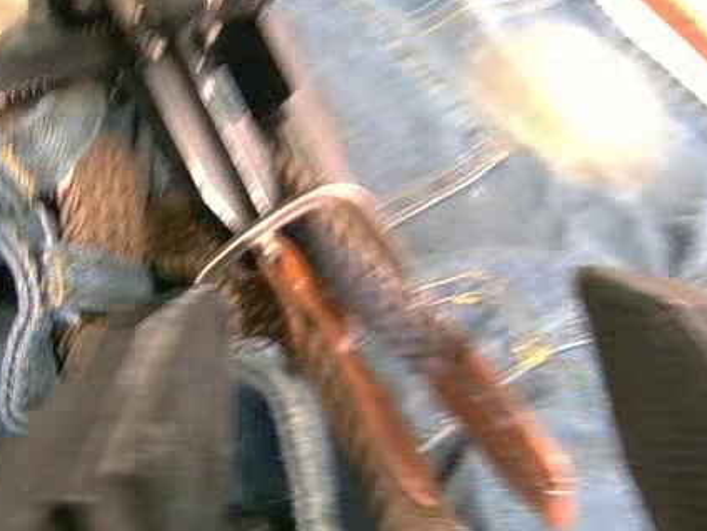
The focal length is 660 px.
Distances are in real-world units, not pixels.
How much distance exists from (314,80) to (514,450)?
19.0cm

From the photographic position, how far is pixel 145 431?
0.07 metres

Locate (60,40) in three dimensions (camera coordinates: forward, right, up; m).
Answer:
(0.141, -0.062, 0.047)

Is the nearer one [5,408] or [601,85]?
[5,408]

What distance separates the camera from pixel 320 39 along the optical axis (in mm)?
287

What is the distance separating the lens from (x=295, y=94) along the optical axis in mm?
154

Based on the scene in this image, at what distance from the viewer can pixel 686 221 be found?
0.33 metres

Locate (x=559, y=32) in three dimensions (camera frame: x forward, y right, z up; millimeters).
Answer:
(410, 126, 141)

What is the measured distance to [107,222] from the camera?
131 millimetres

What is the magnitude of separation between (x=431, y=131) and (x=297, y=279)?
0.17 m

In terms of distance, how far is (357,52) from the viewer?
0.29 m

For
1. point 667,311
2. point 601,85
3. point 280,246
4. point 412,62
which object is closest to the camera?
point 667,311

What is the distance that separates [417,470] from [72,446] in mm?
79

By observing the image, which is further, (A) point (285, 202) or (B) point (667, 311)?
(A) point (285, 202)

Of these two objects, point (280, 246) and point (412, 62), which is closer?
point (280, 246)

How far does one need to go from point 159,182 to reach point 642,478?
0.354 ft

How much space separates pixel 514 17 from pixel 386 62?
0.424ft

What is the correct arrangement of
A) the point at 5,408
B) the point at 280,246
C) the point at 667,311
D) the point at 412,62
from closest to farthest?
the point at 667,311, the point at 5,408, the point at 280,246, the point at 412,62

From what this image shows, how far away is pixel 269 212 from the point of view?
13.8cm

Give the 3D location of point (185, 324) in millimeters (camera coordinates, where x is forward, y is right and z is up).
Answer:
(80, -20, -7)

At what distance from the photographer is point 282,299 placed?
0.14 m

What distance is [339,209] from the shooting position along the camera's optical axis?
0.451ft
